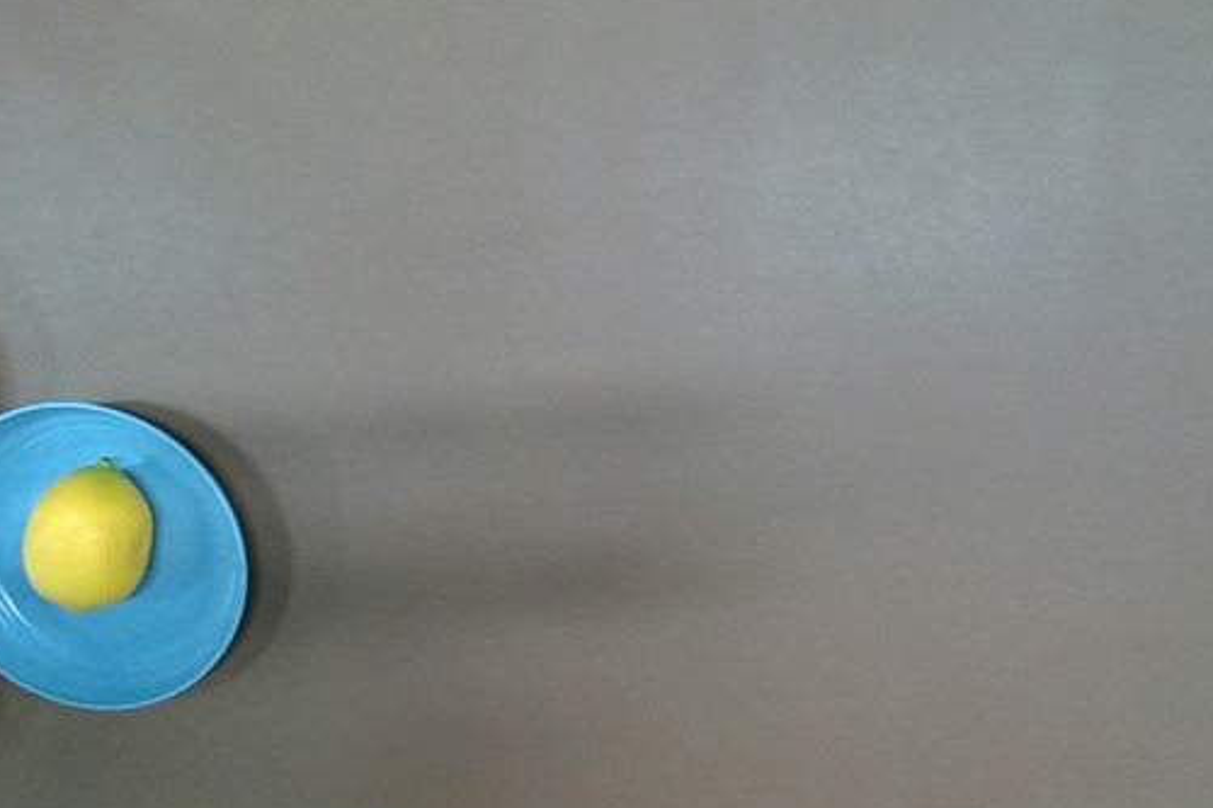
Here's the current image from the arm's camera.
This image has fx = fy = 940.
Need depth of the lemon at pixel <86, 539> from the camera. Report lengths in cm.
About 53.5 centimeters.
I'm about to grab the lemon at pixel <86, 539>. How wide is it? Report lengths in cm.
About 7.8 centimeters.
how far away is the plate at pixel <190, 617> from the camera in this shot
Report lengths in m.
About 0.595 meters.
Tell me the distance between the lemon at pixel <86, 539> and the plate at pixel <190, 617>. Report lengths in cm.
About 8.4 centimeters.
